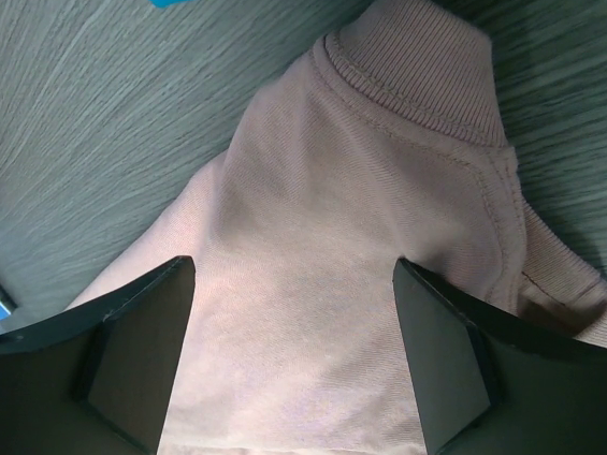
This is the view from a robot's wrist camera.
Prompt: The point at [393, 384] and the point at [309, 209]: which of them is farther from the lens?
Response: the point at [393, 384]

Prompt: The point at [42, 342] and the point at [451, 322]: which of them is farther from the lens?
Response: the point at [451, 322]

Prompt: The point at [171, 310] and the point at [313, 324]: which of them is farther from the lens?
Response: the point at [313, 324]

